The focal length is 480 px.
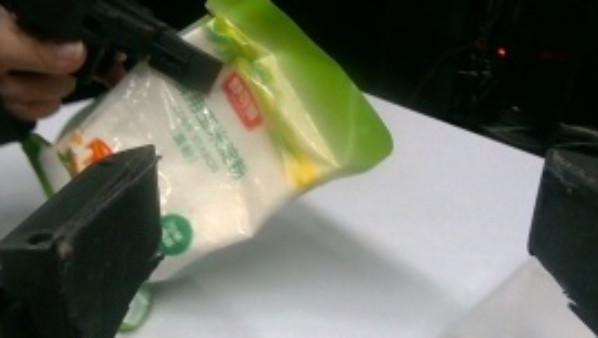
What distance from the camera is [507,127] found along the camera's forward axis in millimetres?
2126

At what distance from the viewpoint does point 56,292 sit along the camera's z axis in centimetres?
6.4

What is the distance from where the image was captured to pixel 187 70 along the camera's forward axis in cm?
29.0

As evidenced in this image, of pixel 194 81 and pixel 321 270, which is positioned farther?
pixel 321 270

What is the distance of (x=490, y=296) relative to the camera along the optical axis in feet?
0.864

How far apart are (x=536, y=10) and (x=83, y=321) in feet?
7.826

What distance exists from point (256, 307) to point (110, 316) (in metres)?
0.256

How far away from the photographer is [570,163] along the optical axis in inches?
3.48

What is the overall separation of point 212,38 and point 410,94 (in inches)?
61.04

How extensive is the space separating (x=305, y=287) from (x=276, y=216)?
8.8 centimetres

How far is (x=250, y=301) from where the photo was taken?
0.330 meters

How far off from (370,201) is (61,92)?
0.878ft

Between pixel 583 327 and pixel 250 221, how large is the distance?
0.631 feet

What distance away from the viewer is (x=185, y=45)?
28.3 centimetres

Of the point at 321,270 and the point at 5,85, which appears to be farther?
the point at 321,270

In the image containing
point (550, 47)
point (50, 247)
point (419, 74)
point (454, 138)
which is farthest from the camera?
point (550, 47)

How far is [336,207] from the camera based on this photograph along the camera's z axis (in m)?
0.431

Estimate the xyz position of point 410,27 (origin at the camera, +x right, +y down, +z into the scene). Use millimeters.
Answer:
(376, -477, 1617)

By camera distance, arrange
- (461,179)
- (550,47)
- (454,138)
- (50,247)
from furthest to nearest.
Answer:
(550,47) > (454,138) > (461,179) > (50,247)

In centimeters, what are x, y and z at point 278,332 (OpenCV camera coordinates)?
(-1.2, 10.3, 30.7)

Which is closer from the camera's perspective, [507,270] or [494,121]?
[507,270]

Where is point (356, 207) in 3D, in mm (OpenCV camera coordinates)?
(52, 34, 432)

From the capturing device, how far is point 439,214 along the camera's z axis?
1.401 feet
